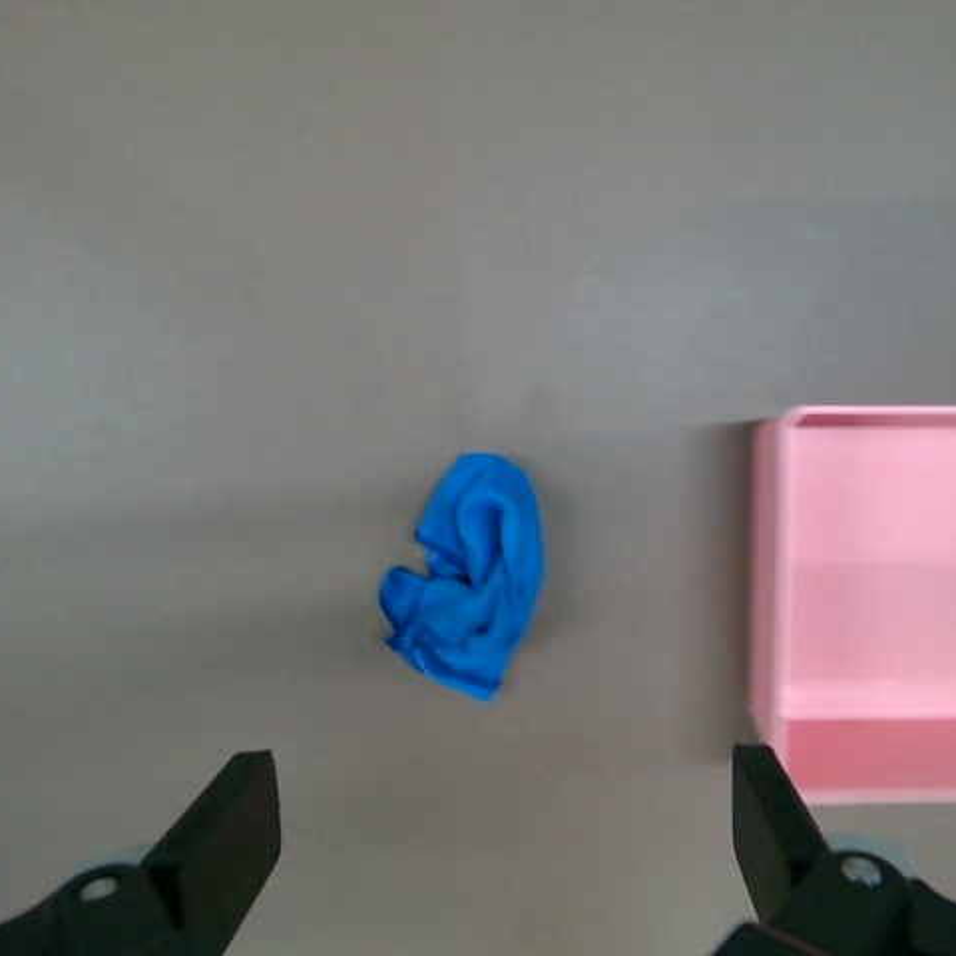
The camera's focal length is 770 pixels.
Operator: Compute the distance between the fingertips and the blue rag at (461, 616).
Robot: 34.0cm
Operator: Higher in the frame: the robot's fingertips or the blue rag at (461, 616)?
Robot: the blue rag at (461, 616)
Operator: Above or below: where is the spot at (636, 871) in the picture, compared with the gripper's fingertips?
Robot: below
